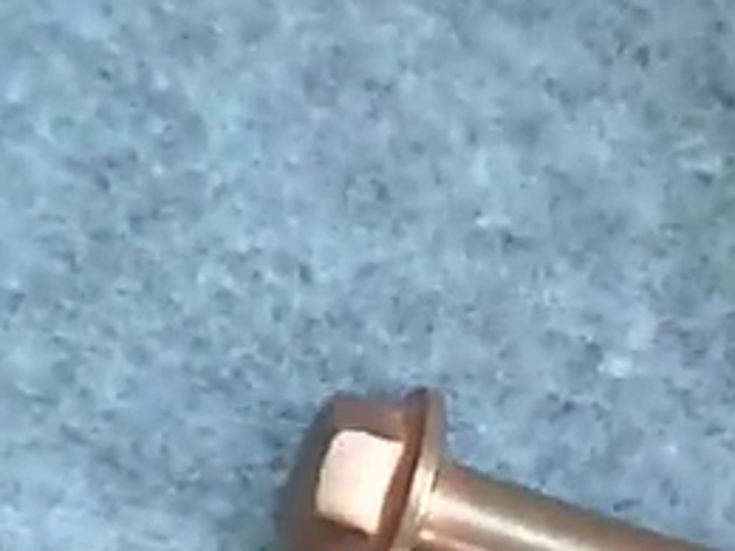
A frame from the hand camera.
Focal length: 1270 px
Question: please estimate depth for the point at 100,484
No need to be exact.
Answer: 12 centimeters

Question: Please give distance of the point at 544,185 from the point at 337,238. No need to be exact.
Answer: 2 centimeters

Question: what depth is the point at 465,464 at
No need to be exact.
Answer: 12 centimeters

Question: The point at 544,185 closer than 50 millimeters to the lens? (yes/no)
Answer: No

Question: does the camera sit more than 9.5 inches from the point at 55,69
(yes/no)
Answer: No

